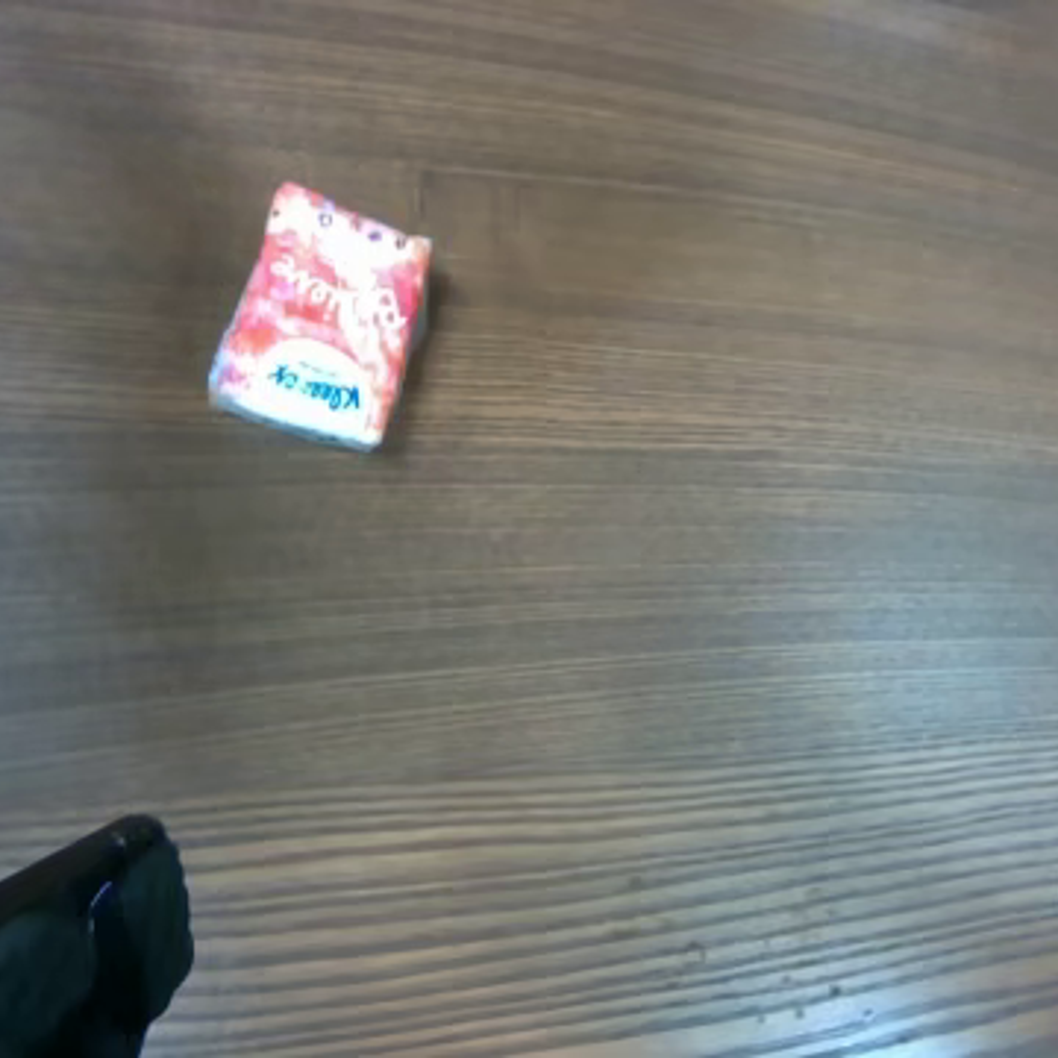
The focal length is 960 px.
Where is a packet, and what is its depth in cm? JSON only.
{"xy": [330, 310], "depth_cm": 30.4}
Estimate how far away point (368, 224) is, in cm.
31.2
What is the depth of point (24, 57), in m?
0.305
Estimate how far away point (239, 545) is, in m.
0.312
